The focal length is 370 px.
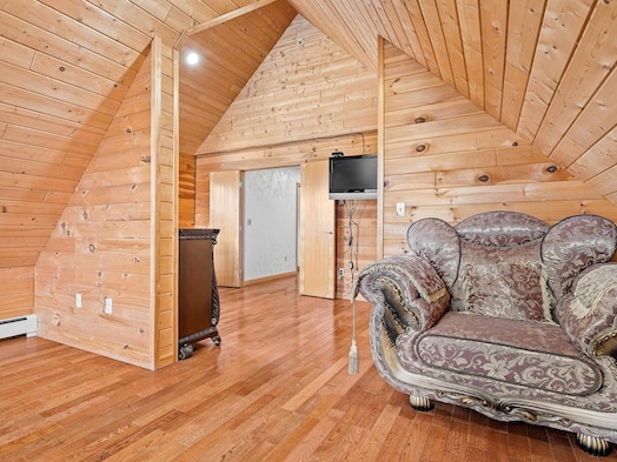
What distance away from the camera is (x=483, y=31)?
65.4 inches

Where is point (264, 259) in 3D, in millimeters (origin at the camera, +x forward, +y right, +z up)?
(6522, -785, -494)

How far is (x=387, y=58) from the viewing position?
3.07m

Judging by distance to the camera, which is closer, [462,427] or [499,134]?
[462,427]

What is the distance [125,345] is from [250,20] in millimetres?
4108

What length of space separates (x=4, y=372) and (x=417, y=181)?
10.5 feet

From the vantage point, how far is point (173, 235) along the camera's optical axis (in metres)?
2.56

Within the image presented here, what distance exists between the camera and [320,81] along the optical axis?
16.1 feet

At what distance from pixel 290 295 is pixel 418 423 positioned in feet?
11.4

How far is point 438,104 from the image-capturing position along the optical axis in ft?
9.45

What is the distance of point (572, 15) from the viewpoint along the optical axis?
1.11 metres

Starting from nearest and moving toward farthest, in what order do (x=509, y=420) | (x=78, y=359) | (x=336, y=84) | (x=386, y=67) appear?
(x=509, y=420), (x=78, y=359), (x=386, y=67), (x=336, y=84)

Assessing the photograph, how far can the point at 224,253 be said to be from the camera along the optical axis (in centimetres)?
592

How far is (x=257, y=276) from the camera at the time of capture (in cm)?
631

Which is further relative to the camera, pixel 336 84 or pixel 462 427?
pixel 336 84

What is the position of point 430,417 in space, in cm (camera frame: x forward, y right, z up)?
(192, 61, -94)

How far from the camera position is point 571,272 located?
6.95 ft

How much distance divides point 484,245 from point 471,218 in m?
0.22

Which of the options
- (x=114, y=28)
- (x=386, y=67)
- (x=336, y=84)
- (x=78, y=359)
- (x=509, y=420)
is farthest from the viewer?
(x=336, y=84)

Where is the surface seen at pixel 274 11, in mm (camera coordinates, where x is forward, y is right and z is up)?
(4770, -440, 2847)

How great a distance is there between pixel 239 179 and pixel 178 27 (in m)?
3.33

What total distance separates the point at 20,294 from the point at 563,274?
410 cm

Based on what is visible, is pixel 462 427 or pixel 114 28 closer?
pixel 462 427
